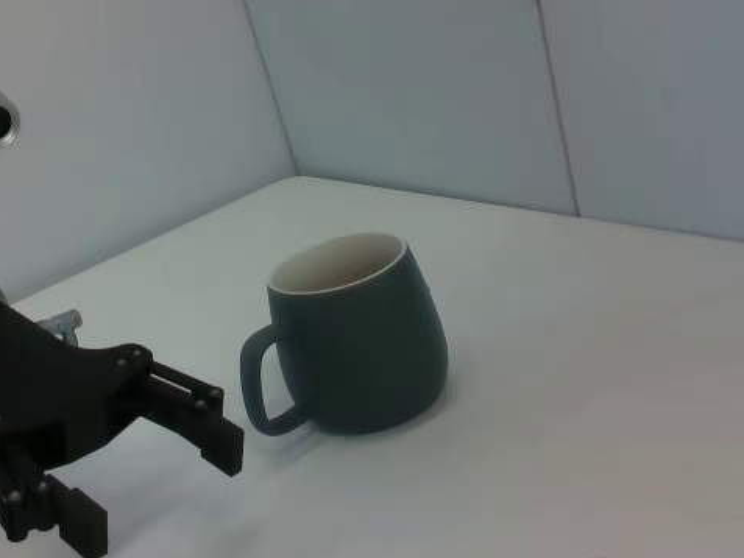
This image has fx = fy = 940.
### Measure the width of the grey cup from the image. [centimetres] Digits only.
10.4

